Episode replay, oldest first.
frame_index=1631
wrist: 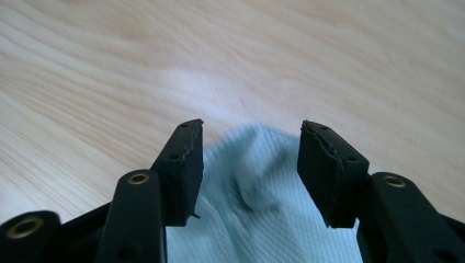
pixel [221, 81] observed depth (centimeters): 16.5
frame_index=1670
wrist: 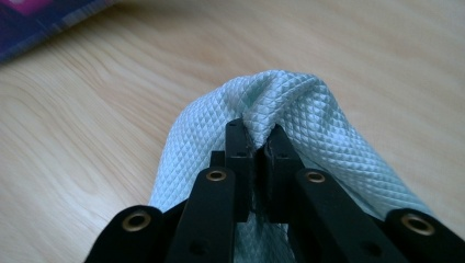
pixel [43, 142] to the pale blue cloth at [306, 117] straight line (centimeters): 17.1
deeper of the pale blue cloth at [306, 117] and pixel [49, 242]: pixel [49, 242]
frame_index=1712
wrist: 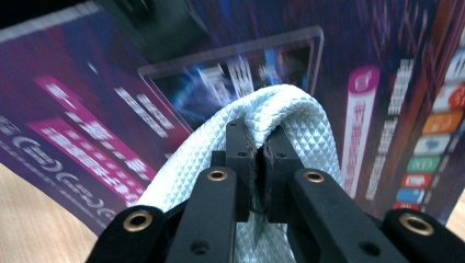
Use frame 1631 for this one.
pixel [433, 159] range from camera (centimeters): 17.0
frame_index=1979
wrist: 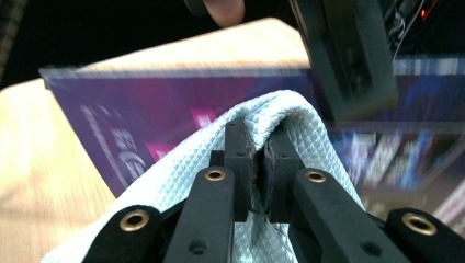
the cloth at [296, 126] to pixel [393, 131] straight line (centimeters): 5.0
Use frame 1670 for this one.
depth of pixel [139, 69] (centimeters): 18.3
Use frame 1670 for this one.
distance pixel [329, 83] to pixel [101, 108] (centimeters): 17.1
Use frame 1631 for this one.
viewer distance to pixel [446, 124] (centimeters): 18.0
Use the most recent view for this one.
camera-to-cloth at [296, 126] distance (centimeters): 10.2
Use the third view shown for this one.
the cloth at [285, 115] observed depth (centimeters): 8.9
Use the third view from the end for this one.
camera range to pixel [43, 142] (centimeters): 16.1
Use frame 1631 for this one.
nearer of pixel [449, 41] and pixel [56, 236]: pixel [56, 236]
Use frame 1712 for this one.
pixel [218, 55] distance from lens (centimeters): 9.6
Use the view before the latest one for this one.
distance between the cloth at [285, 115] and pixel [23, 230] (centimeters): 28.5
